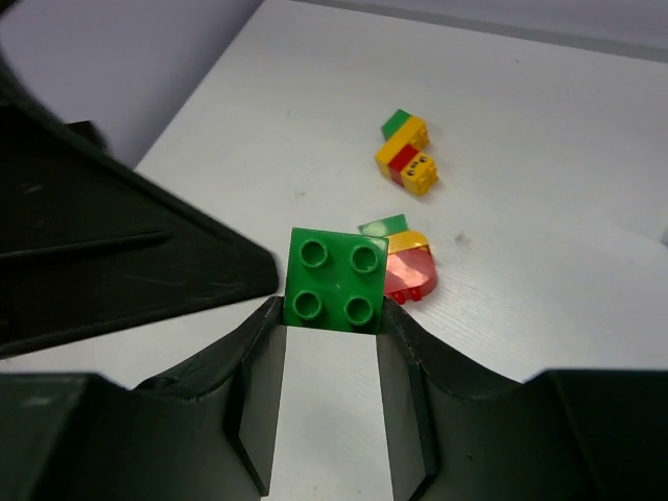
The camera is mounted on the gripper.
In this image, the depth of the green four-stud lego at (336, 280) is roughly 0.130m.
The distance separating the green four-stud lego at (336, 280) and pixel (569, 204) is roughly 0.339m.
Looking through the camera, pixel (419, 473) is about 0.071m away.
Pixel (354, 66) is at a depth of 0.546m.
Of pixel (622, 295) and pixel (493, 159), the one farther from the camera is pixel (493, 159).
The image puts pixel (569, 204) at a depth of 0.381m.
